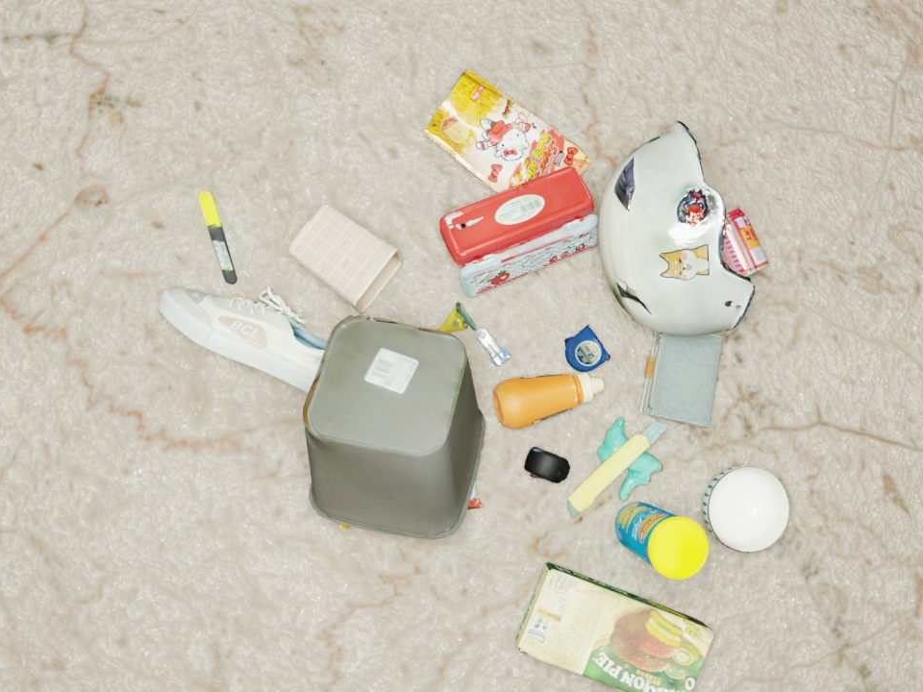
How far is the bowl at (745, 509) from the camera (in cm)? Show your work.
Edge pixels: (702, 509), (789, 509)
True span across the view ≈ 11.9 cm
Span in the image = 789 − 702 = 87 px
Focal length ≈ 880 px
Distance from the camera = focal length × true span ÷ span in the image = 880 × 11.9 ÷ 87 = 120.4 cm
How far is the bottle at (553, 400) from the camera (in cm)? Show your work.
Edge pixels: (495, 413), (601, 378)
True span across the view ≈ 14.9 cm
Span in the image = √((601 − 495)² + (413 − 378)²) = 112 px
Distance from the camera = focal length × true span ÷ span in the image = 880 × 14.9 ÷ 112 = 117.1 cm
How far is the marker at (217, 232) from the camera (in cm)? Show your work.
Edge pixels: (203, 191), (233, 284)
True span across the view ≈ 12.6 cm
Span in the image = √((233 − 203)² + (284 − 191)²) = 98 px
Distance from the camera = focal length × true span ÷ span in the image = 880 × 12.6 ÷ 98 = 113.1 cm
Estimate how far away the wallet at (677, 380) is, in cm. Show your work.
Edge pixels: (691, 335), (677, 421)
True span across the view ≈ 12.0 cm
Span in the image = √((691 − 677)² + (421 − 335)²) = 87 px
Distance from the camera = focal length × true span ÷ span in the image = 880 × 12.0 ÷ 87 = 121.4 cm
